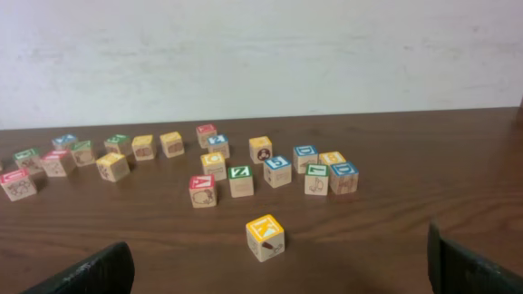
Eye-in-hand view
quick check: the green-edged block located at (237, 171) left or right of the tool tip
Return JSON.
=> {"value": "left"}
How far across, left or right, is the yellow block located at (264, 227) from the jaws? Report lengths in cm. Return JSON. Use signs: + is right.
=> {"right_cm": -1.4}
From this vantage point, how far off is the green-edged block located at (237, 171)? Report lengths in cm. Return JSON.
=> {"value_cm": 39.0}
